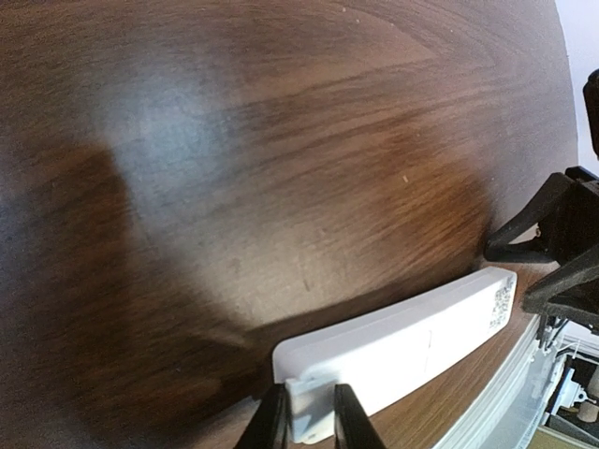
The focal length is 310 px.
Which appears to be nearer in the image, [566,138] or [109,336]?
[109,336]

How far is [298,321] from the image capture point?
0.10 meters

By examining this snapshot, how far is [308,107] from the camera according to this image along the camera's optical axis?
0.09m

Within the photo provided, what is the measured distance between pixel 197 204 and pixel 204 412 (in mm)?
67

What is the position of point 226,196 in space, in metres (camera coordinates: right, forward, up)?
(-0.022, 0.084, 0.010)

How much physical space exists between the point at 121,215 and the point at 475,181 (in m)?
0.17

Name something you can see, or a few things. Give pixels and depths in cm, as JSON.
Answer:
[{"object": "remote control", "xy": [393, 352], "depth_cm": 10.4}]

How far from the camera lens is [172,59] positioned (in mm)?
69

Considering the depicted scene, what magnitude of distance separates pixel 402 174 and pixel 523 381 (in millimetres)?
418

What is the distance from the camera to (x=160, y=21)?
0.211ft

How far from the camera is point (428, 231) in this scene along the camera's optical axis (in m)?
0.14

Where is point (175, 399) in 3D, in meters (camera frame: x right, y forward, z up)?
(-0.041, 0.082, -0.051)

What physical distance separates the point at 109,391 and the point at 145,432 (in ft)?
0.07

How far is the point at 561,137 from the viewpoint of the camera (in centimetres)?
29.6

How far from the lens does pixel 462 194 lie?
153 millimetres

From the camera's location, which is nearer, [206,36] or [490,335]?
[206,36]

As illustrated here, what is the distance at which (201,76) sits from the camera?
0.07 m

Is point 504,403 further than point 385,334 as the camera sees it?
Yes
